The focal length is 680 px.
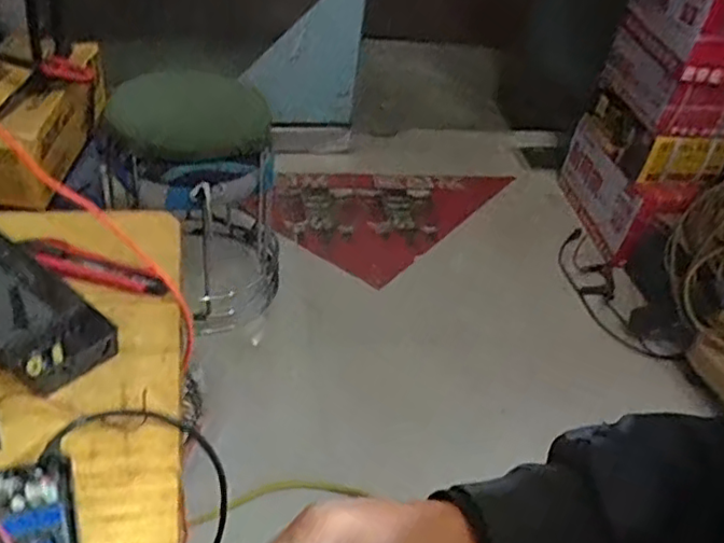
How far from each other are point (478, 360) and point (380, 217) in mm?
439

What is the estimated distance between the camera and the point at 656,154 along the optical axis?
156.3 cm

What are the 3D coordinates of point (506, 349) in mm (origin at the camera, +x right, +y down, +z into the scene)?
(311, 171, 1478)

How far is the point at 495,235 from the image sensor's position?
5.343 ft

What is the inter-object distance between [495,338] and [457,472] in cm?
39.1

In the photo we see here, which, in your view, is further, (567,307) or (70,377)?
(567,307)

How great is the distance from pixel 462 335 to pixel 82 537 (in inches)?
45.20

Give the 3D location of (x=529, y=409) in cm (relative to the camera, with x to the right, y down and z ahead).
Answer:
(35.3, 29.4, 144.0)

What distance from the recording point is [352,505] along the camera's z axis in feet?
1.13

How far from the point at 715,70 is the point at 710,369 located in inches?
22.77

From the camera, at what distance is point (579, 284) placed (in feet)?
5.21

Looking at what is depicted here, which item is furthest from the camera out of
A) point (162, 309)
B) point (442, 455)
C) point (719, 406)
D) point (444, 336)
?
point (444, 336)

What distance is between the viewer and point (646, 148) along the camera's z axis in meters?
1.53

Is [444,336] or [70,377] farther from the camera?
[444,336]

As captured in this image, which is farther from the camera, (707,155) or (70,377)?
(707,155)

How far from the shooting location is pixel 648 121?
1567mm

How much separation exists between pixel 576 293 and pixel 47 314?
1.26m

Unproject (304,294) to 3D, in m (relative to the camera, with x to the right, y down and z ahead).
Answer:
(-0.133, 0.055, 1.554)

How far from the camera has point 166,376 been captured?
1.796ft

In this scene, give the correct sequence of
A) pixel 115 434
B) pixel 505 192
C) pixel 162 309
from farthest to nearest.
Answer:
pixel 505 192
pixel 162 309
pixel 115 434

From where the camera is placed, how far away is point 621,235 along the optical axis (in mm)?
1676

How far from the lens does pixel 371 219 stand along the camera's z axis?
167.5 centimetres

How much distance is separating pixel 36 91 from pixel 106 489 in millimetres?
1100
